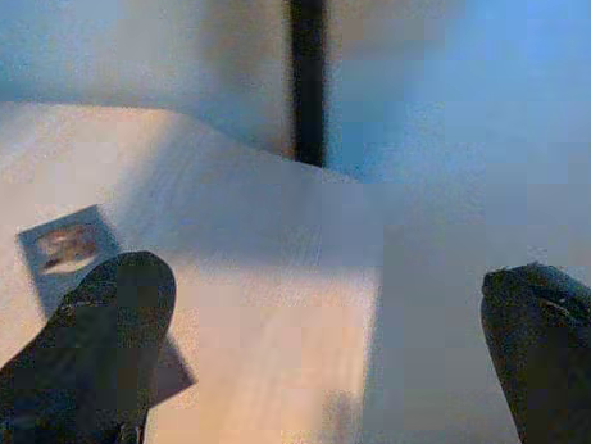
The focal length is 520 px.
Please report the distance between the lens and the small flat packet @ [71, 247]. A rough figure will do.
The distance between the lens and the small flat packet @ [71, 247] is 0.24 meters.
How distant is the spot at [233, 376] from the small flat packet @ [71, 247]? A rough figure will do.
The actual distance between the small flat packet @ [71, 247] and the spot at [233, 376] is close to 0.10 meters.
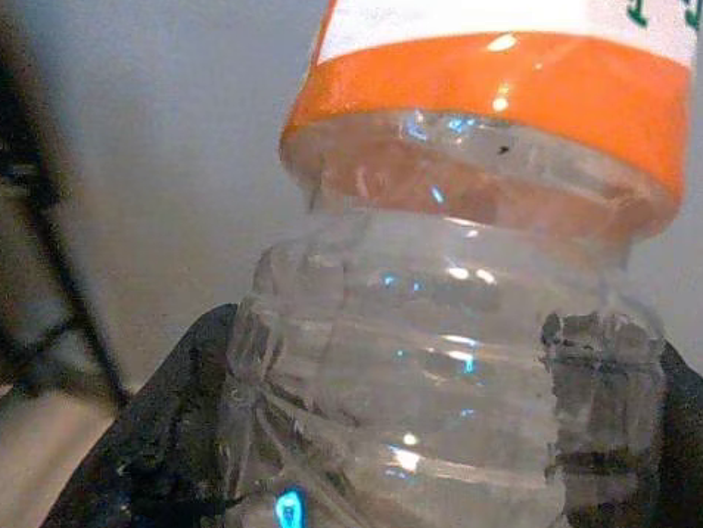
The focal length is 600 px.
Please report the distance between the lens and the spot at [162, 446]. A rough figure will do.
The distance between the lens and the spot at [162, 446] is 0.06 meters.
How distant is the spot at [512, 64] from the spot at [646, 434]? A rough figure will do.
The actual distance between the spot at [646, 434] and the spot at [512, 64] is close to 0.05 meters.
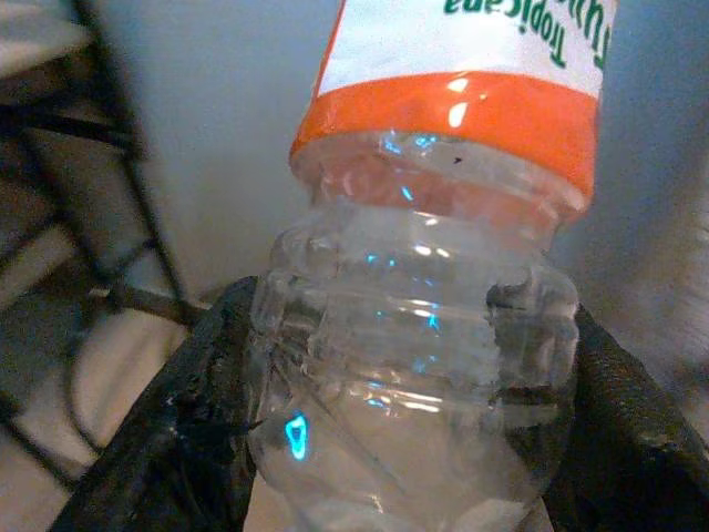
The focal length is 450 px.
Please report the distance between the lens and the spot at [110, 256]. A rough figure will do.
The distance between the lens and the spot at [110, 256] is 0.91 meters.
How distant is the spot at [110, 256] from the spot at [561, 119]? A rough figure will do.
The actual distance between the spot at [561, 119] and the spot at [110, 256] is close to 0.99 meters.
